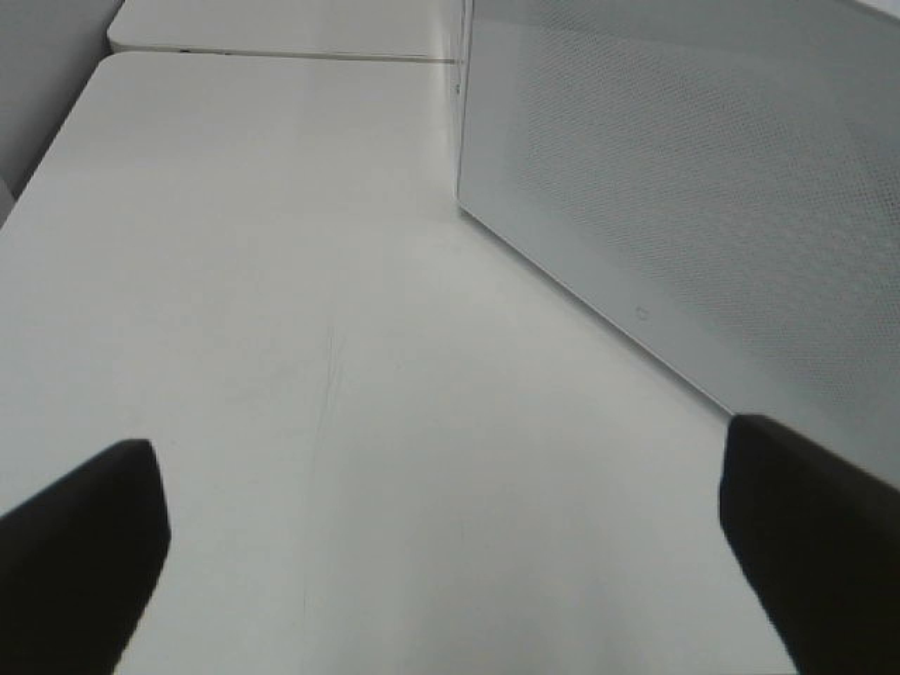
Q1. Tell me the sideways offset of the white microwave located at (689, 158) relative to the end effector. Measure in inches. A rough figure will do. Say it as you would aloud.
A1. Five inches to the right.

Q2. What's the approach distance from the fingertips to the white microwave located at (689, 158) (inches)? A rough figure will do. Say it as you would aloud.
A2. Ten inches.

